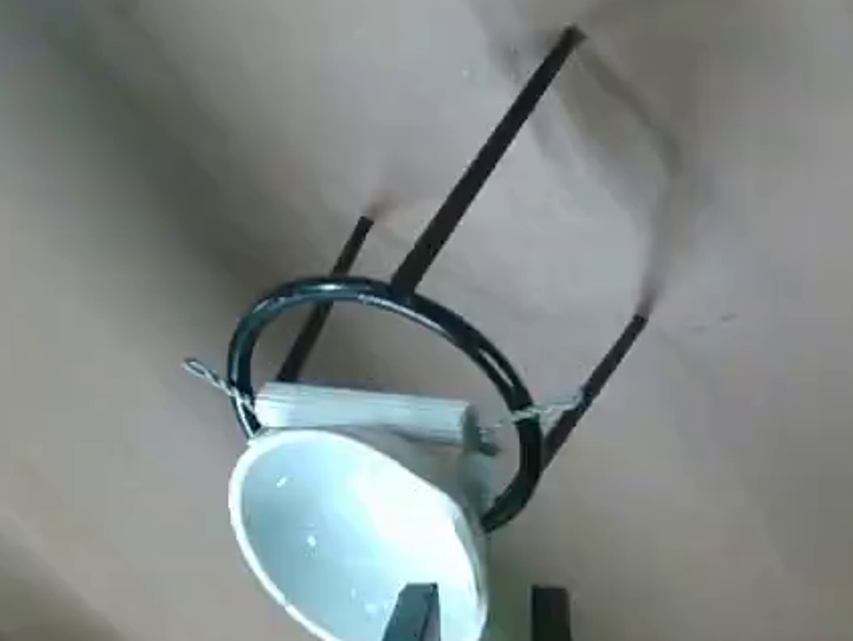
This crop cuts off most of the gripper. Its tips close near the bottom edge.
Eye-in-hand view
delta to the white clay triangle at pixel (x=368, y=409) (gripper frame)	left 3 centimetres; up 4 centimetres; forward 2 centimetres
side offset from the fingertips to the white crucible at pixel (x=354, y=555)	left 3 centimetres
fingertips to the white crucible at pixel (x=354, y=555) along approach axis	3 centimetres
